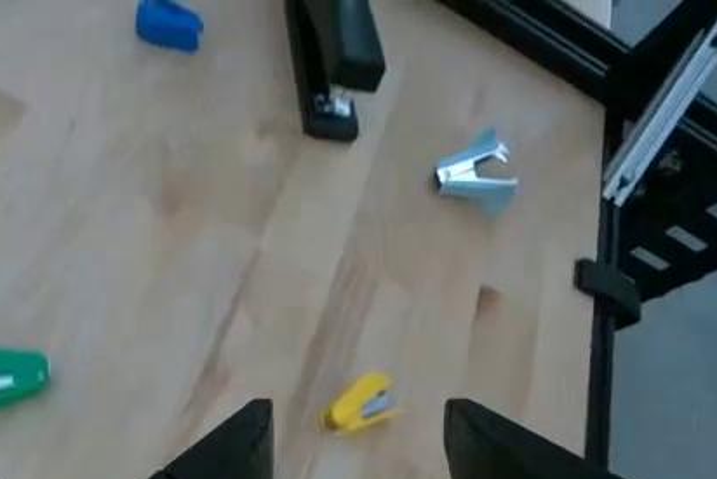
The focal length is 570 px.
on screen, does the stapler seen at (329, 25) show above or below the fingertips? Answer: In the image, the stapler seen at (329, 25) is above the fingertips.
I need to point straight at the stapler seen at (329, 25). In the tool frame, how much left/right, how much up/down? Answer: It's 0.003 metres to the right and 0.106 metres up in the gripper's frame.
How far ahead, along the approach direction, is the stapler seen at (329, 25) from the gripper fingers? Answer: Roughly 0.275 metres ahead of the tips.
